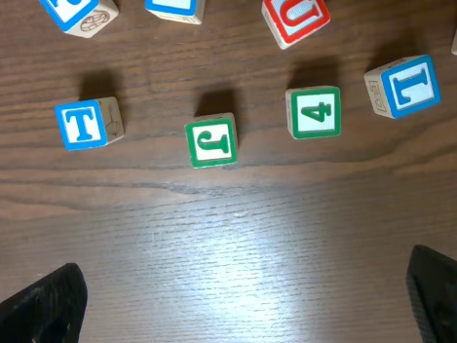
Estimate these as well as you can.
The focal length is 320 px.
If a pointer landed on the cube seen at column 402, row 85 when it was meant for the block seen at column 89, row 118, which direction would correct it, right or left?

Left.

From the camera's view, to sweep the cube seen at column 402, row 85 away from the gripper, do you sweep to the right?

Yes.

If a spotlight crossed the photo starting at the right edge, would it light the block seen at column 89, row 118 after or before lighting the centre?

After.

